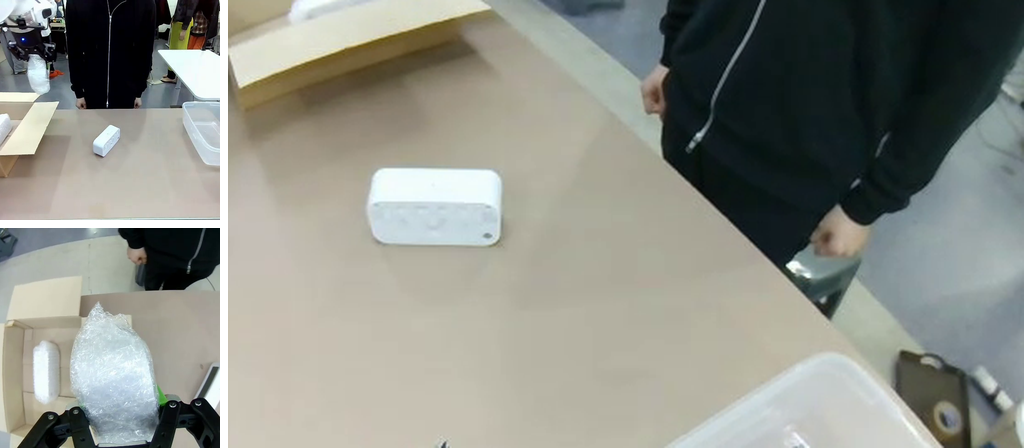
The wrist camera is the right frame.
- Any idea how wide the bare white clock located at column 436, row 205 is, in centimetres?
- 8.0 centimetres.
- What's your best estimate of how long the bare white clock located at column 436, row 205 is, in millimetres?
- 137 millimetres.
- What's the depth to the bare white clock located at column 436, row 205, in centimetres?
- 57.9 centimetres.
